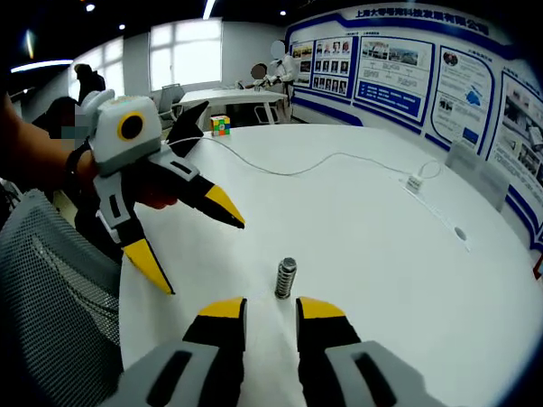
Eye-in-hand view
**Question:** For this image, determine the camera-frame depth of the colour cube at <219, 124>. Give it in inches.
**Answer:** around 22.3 inches

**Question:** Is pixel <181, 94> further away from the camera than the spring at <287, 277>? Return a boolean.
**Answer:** true

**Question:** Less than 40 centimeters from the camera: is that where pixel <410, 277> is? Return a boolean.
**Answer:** true

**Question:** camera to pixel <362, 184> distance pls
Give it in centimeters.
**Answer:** around 37.4 centimeters

